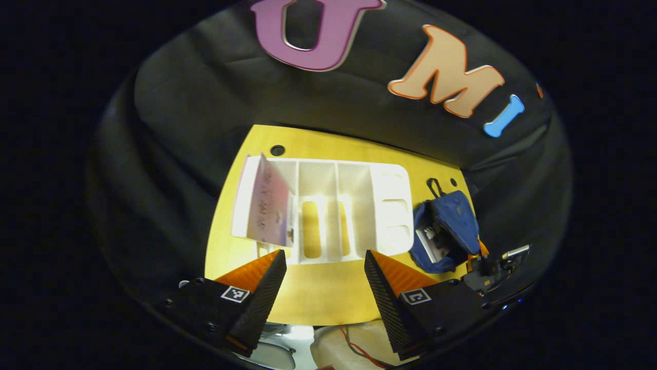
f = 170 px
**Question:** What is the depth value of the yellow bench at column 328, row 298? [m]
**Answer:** approximately 0.361 m

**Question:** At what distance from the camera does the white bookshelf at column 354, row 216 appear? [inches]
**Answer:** approximately 18.9 in

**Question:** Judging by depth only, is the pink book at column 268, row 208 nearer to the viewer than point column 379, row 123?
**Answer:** yes

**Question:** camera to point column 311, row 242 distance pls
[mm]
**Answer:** approximately 428 mm

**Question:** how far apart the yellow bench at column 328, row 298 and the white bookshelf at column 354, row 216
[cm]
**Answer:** approximately 29.0 cm

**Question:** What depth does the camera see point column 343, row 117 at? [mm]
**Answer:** approximately 487 mm

